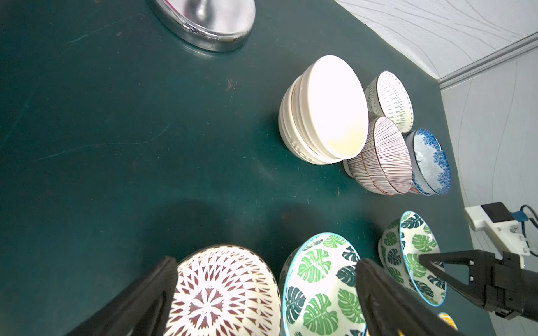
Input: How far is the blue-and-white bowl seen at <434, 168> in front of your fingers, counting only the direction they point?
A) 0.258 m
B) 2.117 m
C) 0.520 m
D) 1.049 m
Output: A) 0.258 m
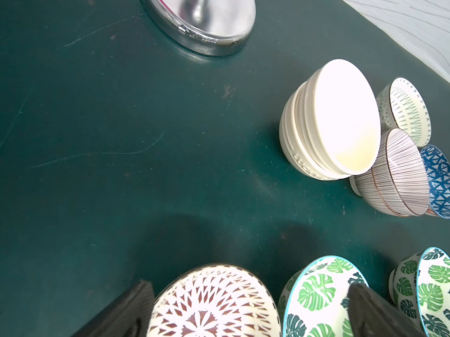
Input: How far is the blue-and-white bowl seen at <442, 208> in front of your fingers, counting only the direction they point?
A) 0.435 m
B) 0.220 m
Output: B) 0.220 m
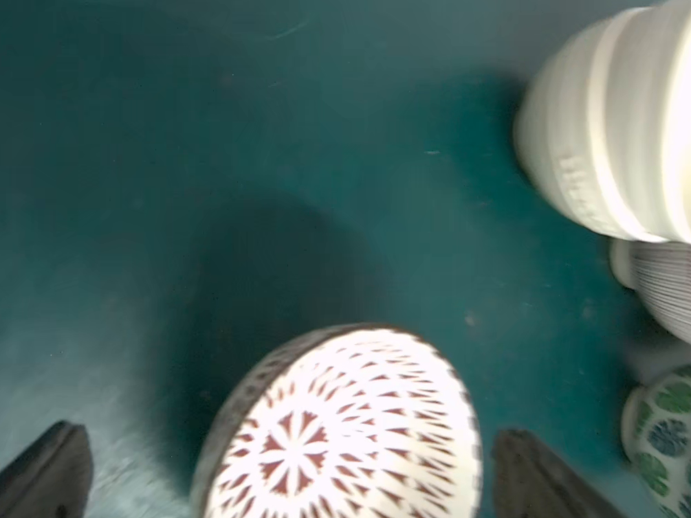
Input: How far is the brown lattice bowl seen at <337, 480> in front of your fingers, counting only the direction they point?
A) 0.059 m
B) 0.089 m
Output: A) 0.059 m
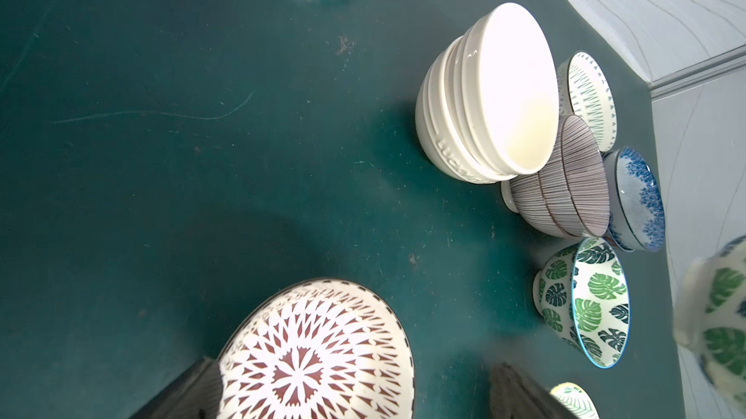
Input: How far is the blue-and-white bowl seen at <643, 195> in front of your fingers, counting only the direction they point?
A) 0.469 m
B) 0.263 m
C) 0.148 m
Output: B) 0.263 m
